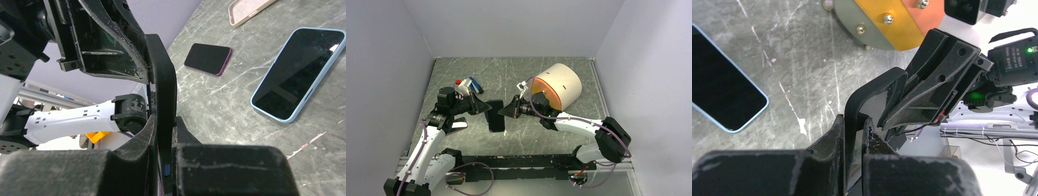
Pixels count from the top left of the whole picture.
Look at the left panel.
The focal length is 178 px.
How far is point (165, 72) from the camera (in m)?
0.102
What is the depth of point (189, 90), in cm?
47.3
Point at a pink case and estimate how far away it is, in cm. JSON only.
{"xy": [249, 9], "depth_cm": 39.6}
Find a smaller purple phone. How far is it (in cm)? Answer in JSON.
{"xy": [209, 58], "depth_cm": 44.1}
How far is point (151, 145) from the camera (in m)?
0.085
